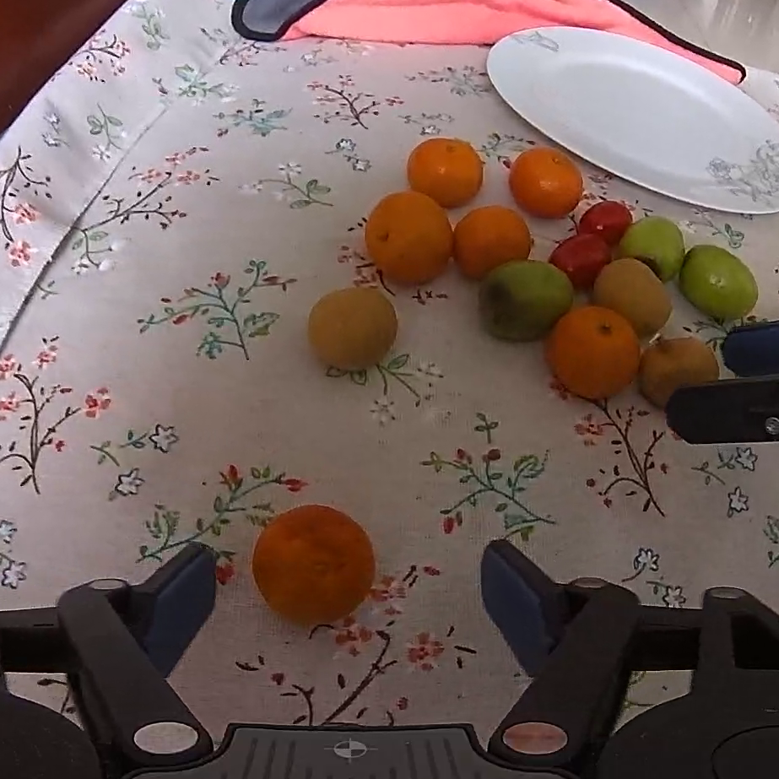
Query: Ignore everything else; how wide is the lone orange at (314, 563)?
Result: About 1.2 in.
